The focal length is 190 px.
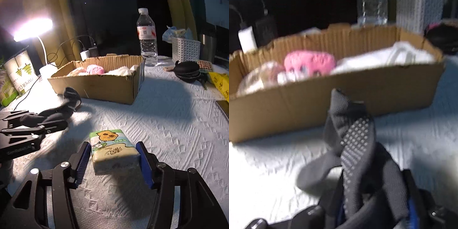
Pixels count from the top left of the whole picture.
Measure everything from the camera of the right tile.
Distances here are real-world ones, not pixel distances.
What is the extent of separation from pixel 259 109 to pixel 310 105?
51 mm

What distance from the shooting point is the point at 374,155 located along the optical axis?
0.11m

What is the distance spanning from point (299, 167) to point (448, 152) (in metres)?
0.15

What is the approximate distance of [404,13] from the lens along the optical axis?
1.389ft

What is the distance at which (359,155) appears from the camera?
114 millimetres

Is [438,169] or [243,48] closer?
[438,169]

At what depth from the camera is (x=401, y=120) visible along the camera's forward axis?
20.9cm

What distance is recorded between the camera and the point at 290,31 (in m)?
0.77

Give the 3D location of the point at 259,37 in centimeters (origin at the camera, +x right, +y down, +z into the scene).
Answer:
(-16.7, -14.7, 32.5)

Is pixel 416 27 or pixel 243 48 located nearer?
pixel 243 48

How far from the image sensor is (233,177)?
0.17 m

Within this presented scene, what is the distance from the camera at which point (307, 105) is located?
18.4 cm

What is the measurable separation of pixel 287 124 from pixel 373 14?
0.944ft

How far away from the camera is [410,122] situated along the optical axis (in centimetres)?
20.5

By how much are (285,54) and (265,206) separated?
0.21 metres

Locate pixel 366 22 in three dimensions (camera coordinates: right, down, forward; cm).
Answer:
(4.1, -19.3, 36.7)

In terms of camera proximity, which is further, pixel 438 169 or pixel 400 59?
pixel 400 59

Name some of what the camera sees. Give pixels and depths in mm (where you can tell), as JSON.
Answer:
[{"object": "pink plush toy", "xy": [309, 63], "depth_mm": 243}, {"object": "open cardboard box", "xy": [326, 100]}]
